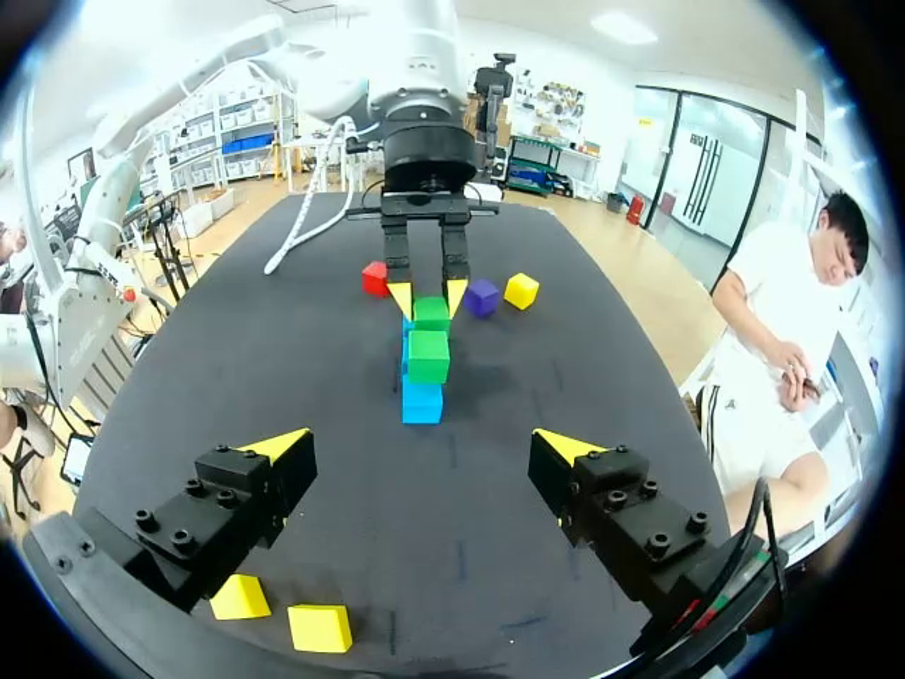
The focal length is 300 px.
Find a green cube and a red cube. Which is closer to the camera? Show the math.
Green cube: pixel (429, 345), depth ≈ 22.2 cm
Red cube: pixel (375, 272), depth ≈ 34.6 cm
Compare the depths: 22.2 < 34.6
Closer: green cube
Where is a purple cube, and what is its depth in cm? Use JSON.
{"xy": [482, 296], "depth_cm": 32.9}
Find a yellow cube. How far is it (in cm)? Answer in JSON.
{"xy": [519, 293], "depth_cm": 35.9}
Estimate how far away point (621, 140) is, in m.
3.463
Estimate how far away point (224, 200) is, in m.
2.438
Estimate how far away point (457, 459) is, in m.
0.217
